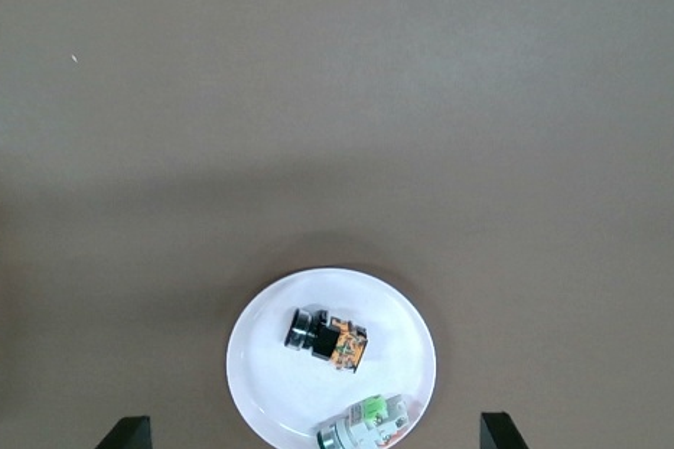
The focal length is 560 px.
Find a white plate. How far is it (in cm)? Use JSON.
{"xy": [286, 391], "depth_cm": 50.8}
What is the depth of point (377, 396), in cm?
50.8
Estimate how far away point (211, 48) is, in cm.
45.6
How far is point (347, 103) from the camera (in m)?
0.463
